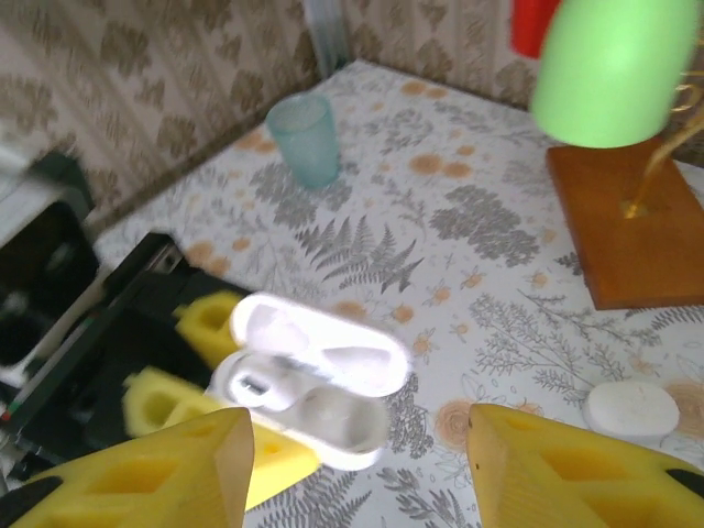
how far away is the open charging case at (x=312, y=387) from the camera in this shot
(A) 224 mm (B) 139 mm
B
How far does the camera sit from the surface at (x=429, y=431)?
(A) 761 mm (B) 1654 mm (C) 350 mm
C
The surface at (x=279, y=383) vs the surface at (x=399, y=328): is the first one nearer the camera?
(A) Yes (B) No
A
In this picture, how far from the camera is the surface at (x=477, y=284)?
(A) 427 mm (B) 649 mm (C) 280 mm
A
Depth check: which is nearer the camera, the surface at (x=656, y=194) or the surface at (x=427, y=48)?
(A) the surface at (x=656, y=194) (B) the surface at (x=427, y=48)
A
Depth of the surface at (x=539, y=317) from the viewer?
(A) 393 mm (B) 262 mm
A
